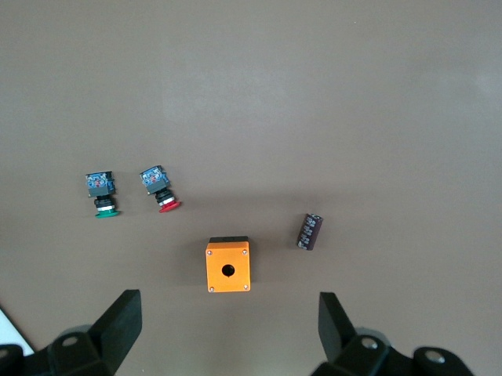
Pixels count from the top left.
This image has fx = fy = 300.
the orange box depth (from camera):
50.7 cm
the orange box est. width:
7.2 cm
